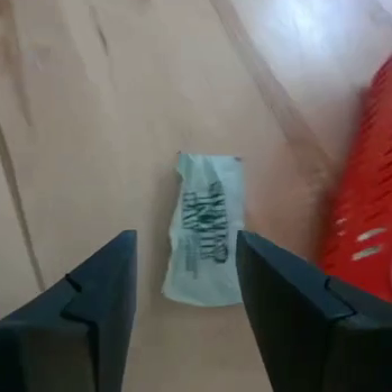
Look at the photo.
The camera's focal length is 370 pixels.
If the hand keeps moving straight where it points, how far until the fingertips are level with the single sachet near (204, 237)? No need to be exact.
1 in
